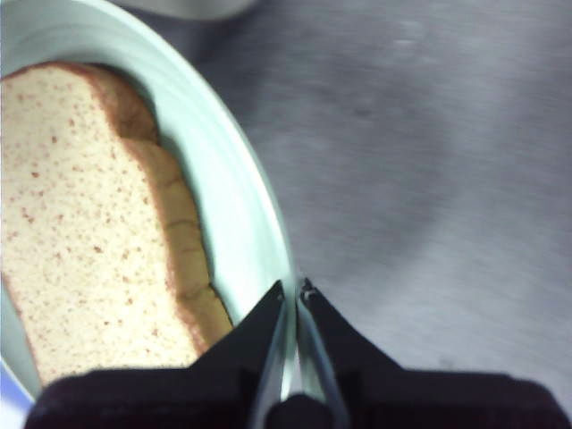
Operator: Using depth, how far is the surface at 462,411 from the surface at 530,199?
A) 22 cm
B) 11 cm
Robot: A)
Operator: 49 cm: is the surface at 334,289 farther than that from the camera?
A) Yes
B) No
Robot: B)
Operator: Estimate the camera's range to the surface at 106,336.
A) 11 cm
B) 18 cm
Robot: B)
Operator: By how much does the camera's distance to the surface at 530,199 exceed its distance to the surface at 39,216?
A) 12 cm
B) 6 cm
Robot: B)
